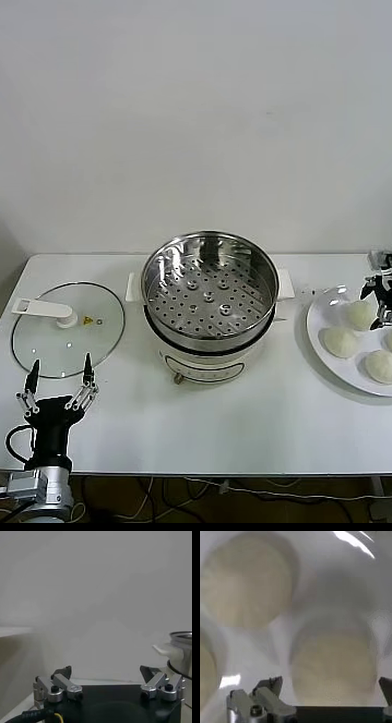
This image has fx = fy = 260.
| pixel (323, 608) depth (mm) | 254 |
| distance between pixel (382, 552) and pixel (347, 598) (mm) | 55 |
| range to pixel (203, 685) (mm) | 222 |
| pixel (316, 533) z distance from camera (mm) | 239 |
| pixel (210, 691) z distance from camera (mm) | 231 |
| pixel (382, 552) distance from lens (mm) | 237 |
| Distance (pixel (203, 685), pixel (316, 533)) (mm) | 168 |
